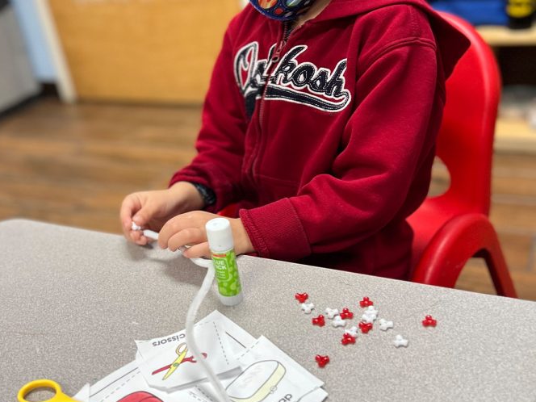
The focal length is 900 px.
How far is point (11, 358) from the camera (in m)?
0.708
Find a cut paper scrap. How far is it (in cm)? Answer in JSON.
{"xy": [265, 390], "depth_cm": 64.8}
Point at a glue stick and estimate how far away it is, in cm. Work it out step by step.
Pixel: (224, 261)
Edge pixels: (216, 218), (232, 305)
Size in pixels = √((232 − 216)² + (305 − 218)²) = 88 px
Physical size ≈ 7.0 cm
Distance = focal length × physical size / size in pixels = 900 × 7.0 / 88 = 71.6 cm
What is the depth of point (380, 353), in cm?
66.2
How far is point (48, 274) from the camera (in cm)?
80.1
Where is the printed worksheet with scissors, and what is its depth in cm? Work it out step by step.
Pixel: (180, 362)
Edge pixels: (140, 367), (230, 345)
Size in pixels = √((230 − 140)² + (367 − 345)²) = 93 px
Physical size ≈ 7.1 cm
Distance = focal length × physical size / size in pixels = 900 × 7.1 / 93 = 68.7 cm
